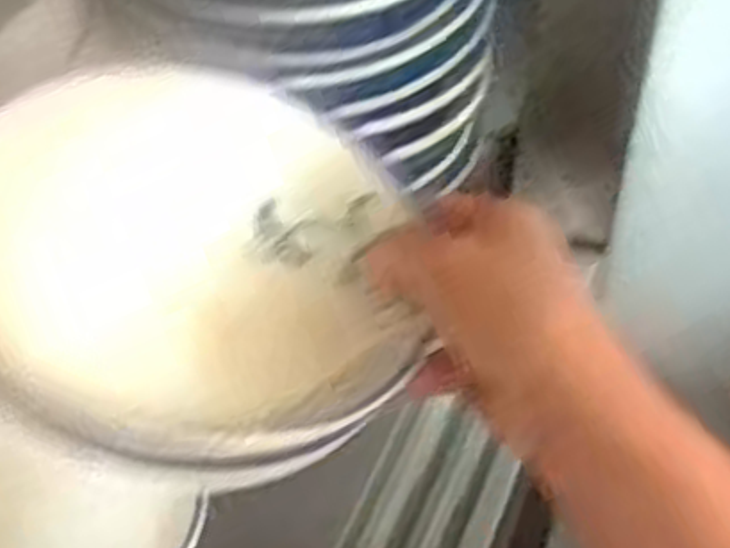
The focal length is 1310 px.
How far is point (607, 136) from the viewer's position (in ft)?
2.148

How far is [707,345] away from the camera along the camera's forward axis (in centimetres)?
82.5

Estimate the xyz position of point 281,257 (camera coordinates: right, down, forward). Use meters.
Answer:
(-0.031, -0.006, 0.488)

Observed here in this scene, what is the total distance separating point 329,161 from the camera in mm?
487

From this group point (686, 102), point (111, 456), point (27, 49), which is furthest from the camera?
point (686, 102)

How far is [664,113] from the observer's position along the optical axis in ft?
2.487

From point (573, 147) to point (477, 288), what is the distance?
10.66 inches

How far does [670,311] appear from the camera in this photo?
2.673ft

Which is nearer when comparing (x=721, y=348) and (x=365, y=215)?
(x=365, y=215)

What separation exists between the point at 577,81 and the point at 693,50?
11.6cm

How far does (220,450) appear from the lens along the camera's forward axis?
37.2 cm

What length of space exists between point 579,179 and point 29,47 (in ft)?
0.942

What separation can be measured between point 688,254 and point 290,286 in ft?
1.273

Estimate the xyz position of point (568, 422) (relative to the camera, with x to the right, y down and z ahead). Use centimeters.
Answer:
(6.2, 4.5, 39.9)

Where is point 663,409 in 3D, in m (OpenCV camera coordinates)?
(0.088, 0.040, 0.391)

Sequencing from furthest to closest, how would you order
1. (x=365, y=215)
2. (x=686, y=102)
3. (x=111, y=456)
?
(x=686, y=102) > (x=365, y=215) > (x=111, y=456)

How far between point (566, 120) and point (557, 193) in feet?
0.135

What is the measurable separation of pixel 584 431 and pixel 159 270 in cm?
18.3

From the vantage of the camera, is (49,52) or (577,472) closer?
(577,472)

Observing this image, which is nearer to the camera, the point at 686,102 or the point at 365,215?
the point at 365,215

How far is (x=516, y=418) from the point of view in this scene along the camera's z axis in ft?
1.341

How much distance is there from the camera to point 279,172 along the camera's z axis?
49.4 centimetres

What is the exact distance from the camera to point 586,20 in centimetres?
62.9
